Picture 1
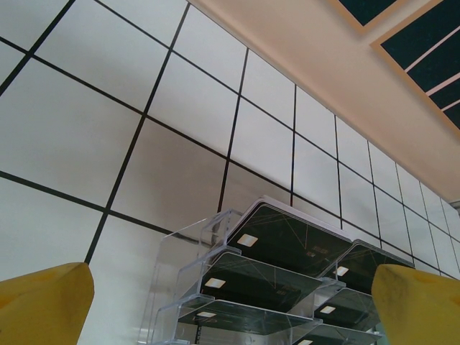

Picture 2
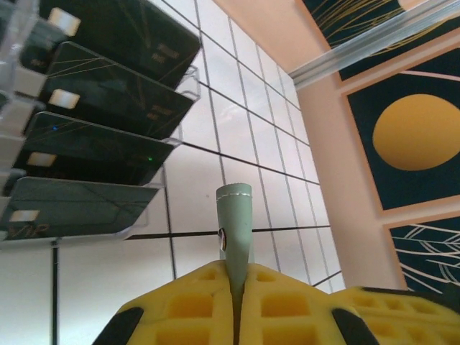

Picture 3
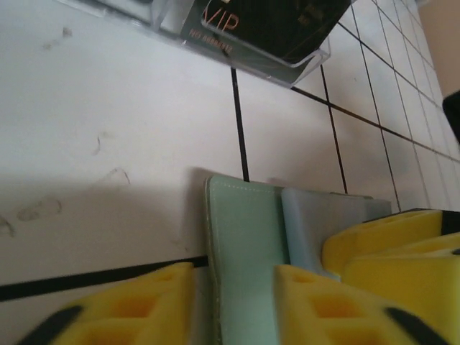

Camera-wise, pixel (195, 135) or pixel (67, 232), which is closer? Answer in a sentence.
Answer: Pixel (67, 232) is nearer the lens.
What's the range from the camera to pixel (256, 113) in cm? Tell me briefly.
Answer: 15.7 cm from the camera.
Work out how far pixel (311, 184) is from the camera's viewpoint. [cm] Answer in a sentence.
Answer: The depth is 17.6 cm.
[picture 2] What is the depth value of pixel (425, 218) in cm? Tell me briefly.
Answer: Depth: 60.4 cm.
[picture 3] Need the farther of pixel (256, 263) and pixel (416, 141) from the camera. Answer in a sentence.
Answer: Pixel (416, 141) is farther.
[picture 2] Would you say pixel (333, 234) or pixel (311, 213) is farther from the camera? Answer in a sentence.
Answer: That's pixel (333, 234).
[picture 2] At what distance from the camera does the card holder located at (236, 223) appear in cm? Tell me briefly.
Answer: Depth: 8.6 cm.
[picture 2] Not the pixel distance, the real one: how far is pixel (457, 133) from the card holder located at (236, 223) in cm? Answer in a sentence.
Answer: I get 71.4 cm.
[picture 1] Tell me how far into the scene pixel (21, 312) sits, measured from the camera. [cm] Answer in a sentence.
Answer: The depth is 6.4 cm.
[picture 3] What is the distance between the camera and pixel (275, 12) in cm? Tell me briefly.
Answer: Approximately 13.8 cm.
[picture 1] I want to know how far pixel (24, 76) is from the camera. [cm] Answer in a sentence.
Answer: It's about 21.9 cm away.
